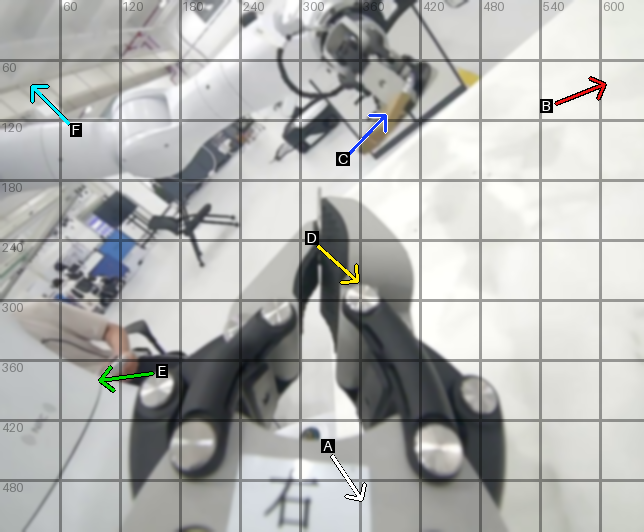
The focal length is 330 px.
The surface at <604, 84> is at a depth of 32 cm.
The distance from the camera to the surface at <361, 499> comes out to 6 cm.
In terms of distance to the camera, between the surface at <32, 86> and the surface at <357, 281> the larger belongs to the surface at <32, 86>.
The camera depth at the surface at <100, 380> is 39 cm.
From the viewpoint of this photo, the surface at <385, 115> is 23 cm away.
